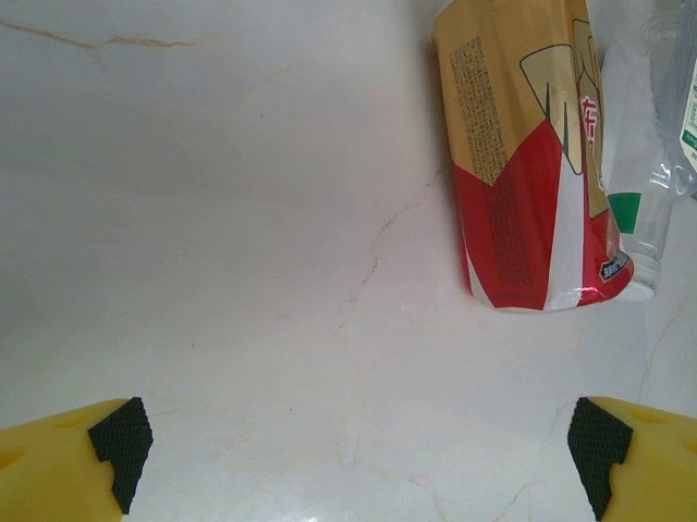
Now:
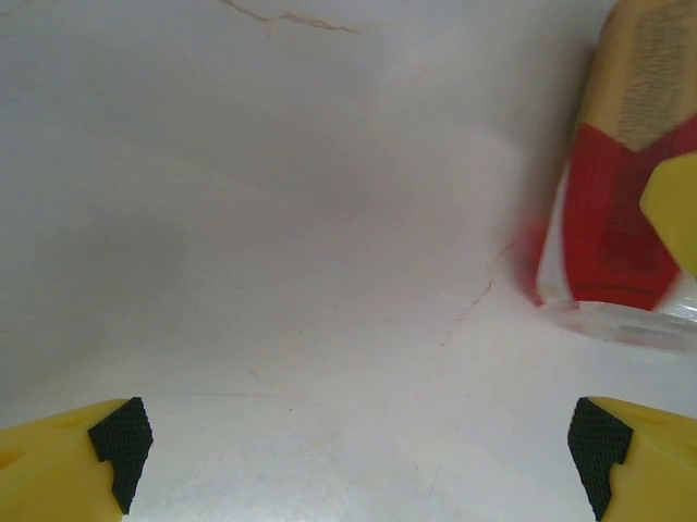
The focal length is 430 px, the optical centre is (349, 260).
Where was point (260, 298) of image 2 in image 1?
[144, 321]
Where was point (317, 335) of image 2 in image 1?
[211, 344]
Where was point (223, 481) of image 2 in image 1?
[141, 503]
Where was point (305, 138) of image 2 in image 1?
[160, 157]
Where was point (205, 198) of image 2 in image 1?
[62, 235]
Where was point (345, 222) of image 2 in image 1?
[218, 231]
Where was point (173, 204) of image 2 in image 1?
[28, 248]
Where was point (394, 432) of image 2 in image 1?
[308, 416]
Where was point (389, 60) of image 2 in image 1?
[233, 67]
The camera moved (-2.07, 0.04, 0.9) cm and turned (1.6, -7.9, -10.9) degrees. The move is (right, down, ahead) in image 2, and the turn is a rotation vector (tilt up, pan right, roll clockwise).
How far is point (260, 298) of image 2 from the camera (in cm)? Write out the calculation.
In image 1: (144, 321)
Lens distortion: small
With the camera's turn undone = (144, 321) rotated by (-1.6, 7.9, 10.9) degrees = (204, 297)
Disparity in x = 204 − 260 = -56 px
Pixels from centre = 204 − 349 = -145 px
Depth = (focal length × move right − pixels from centre × move ahead) ÷ disparity = (430 × (-2.07) − (-145) × 0.9) ÷ (-56) = (-890.1 − (-130.5)) ÷ (-56) = -759.6 ÷ (-56) = 13.6 cm
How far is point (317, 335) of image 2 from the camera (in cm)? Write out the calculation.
In image 1: (211, 344)
Lens distortion: small
With the camera's turn undone = (211, 344) rotated by (-1.6, 7.9, 10.9) degrees = (259, 332)
Disparity in x = 259 − 317 = -58 px
Pixels from centre = 259 − 349 = -90 px
Depth = (focal length × move right − pixels from centre × move ahead) ÷ disparity = (430 × (-2.07) − (-90) × 0.9) ÷ (-58) = (-890.1 − (-81)) ÷ (-58) = -809.1 ÷ (-58) = 14.0 cm
